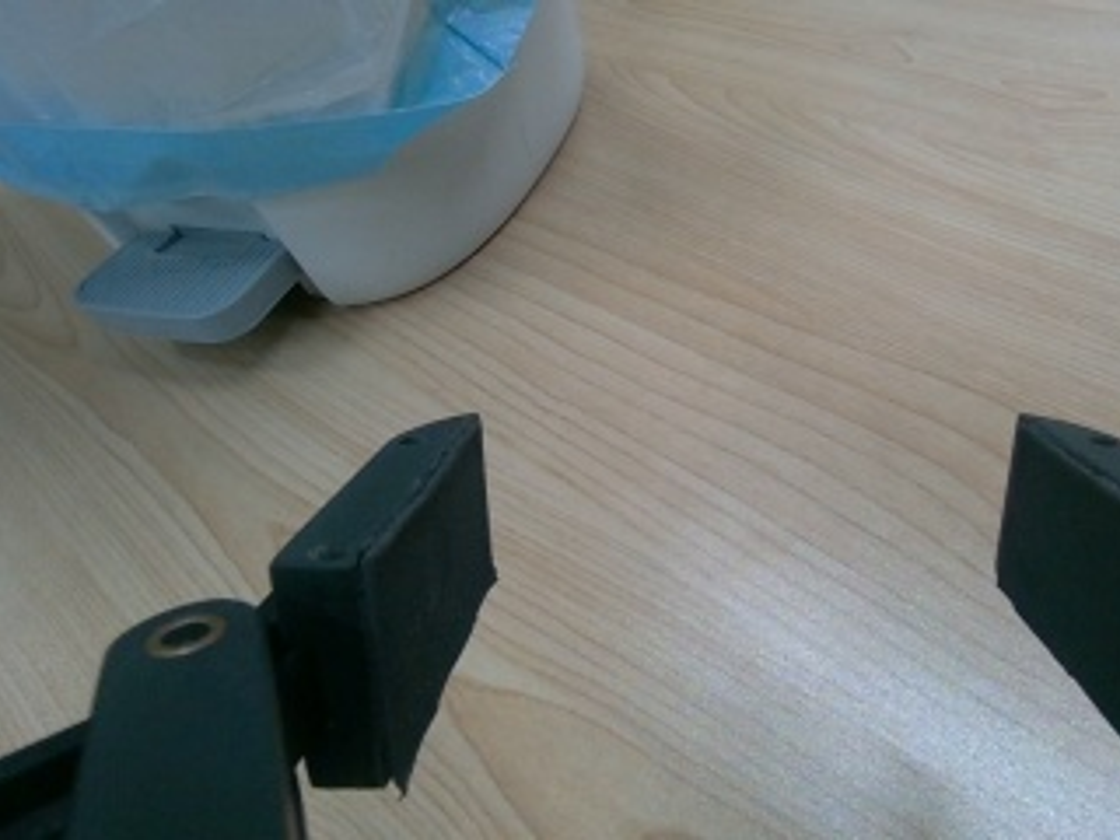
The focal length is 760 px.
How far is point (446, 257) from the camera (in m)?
0.26
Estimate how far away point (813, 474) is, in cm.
19.0
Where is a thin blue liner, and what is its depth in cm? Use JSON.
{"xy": [267, 134], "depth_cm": 19.8}
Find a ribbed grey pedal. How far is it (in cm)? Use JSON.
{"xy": [183, 278], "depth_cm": 24.0}
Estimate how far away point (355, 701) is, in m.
0.07
